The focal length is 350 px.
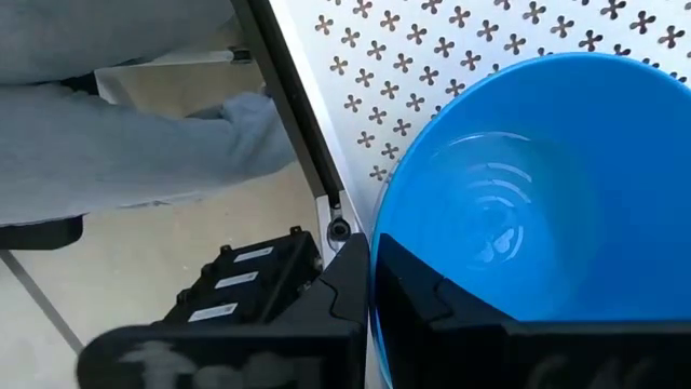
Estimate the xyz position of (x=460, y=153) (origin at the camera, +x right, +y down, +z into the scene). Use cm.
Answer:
(4.4, -1.5, 13.5)

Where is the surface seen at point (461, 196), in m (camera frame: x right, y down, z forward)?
(0.046, 0.001, 0.139)

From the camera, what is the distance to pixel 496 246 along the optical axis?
0.473ft

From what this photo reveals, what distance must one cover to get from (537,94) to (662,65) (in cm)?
5.2

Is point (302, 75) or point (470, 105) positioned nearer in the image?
point (470, 105)

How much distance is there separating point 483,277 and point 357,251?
3.09 inches

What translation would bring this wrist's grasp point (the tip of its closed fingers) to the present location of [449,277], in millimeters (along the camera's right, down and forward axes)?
(32, 16, 33)

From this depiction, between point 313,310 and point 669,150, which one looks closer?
point 313,310

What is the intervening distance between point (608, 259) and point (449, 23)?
10.9cm

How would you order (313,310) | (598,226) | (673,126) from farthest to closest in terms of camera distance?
1. (598,226)
2. (673,126)
3. (313,310)

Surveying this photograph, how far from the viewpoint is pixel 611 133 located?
0.390 ft

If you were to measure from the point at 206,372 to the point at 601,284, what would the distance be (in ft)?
0.502

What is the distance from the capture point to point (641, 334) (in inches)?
1.38

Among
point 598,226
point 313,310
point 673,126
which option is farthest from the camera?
point 598,226

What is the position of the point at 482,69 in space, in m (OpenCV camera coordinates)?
(0.051, -0.046, 0.131)

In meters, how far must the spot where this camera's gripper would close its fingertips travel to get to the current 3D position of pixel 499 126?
0.066

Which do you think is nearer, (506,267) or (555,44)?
(555,44)

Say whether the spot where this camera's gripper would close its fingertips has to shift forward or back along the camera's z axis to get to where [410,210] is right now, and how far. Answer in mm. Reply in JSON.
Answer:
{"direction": "forward", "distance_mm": 25}

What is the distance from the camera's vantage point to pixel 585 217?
0.138 metres

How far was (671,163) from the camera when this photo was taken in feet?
0.378

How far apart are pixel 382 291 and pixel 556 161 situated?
92 mm

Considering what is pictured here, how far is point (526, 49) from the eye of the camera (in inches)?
4.97

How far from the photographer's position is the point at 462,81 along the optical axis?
0.440ft

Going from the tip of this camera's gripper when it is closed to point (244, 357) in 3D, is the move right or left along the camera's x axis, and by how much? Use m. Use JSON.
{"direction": "left", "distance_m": 0.020}

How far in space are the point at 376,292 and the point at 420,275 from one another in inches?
0.82

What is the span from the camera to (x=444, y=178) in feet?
0.447

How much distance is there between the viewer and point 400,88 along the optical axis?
0.138m
